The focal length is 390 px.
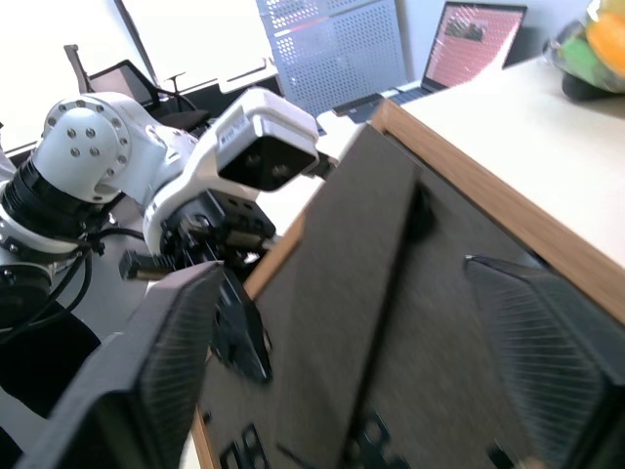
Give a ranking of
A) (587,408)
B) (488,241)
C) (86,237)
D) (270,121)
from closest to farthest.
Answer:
(587,408) → (488,241) → (270,121) → (86,237)

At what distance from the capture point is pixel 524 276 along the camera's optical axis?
8.0 cm

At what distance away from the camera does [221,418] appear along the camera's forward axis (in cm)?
18.7

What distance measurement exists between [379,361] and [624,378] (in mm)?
79

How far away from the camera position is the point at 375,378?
0.129 metres

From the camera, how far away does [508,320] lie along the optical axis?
0.084 m

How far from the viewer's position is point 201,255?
0.211 m

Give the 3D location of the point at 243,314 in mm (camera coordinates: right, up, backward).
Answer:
(-30, -37, -181)

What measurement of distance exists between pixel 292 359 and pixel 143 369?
0.331 ft

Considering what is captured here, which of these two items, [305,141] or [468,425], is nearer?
[468,425]

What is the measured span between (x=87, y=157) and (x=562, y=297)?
25.9 cm

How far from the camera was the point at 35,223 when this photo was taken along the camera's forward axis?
0.264 metres

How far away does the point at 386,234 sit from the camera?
0.139 metres

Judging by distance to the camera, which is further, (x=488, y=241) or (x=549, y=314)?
(x=488, y=241)

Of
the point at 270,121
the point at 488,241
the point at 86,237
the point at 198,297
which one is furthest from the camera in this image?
the point at 86,237

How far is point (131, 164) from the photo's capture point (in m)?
0.250

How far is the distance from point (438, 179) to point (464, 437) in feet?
0.268

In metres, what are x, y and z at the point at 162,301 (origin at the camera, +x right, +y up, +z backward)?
(-0.028, -0.013, -0.075)

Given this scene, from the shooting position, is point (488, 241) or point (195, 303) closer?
point (195, 303)

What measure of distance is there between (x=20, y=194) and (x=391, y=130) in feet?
0.814

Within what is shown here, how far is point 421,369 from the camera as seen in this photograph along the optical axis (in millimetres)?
119

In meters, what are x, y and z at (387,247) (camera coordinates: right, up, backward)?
(0.028, -0.005, -0.137)

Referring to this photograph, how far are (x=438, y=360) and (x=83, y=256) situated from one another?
294 millimetres
